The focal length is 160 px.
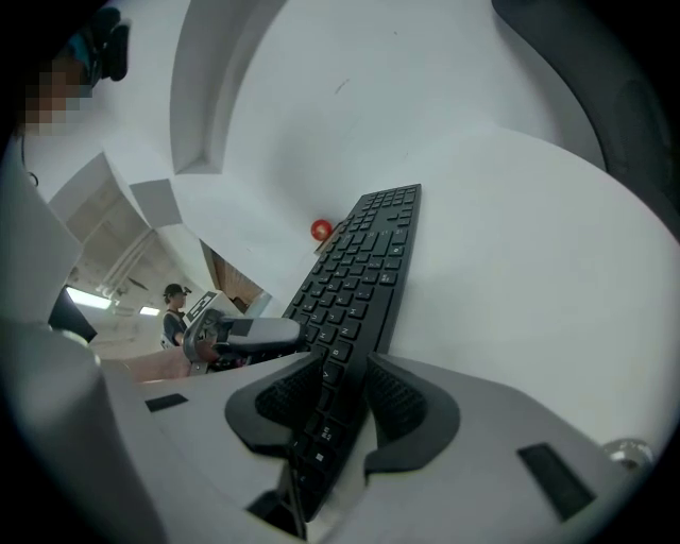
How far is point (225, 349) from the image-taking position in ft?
0.444

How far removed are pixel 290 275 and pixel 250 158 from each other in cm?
53.7

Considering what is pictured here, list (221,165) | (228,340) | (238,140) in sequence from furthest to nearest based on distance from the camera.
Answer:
(221,165), (238,140), (228,340)

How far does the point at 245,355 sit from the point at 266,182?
659mm

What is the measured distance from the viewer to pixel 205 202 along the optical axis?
56.4cm

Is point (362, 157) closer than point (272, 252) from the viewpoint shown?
Yes

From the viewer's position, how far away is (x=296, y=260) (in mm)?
787

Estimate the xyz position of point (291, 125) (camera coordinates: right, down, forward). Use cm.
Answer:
(-15.3, -44.2, 37.1)

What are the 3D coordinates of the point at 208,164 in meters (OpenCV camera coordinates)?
(-0.664, -0.540, 0.569)

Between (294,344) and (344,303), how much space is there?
0.061 meters

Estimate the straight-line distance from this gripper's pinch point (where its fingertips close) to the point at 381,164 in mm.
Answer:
468

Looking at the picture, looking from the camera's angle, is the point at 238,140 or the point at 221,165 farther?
the point at 221,165

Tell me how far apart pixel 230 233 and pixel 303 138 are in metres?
0.534

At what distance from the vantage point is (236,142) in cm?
45.6

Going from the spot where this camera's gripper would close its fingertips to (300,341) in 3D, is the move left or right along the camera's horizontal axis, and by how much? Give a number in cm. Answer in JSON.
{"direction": "left", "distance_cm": 3.2}

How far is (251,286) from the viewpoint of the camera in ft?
5.972

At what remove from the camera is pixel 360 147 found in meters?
0.372

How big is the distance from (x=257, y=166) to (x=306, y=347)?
0.688 meters

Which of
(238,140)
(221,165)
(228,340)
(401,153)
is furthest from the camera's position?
(221,165)

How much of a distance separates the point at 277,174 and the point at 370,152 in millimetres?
355

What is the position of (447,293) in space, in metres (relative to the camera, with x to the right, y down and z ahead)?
(0.099, 0.020, 0.135)

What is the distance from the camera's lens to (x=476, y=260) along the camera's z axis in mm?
133

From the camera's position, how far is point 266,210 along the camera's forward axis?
69.7 centimetres

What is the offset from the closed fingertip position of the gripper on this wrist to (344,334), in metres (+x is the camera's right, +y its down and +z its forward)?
(0.009, 0.001, 0.030)

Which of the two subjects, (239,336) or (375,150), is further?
(375,150)

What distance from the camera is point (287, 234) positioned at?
77.2cm
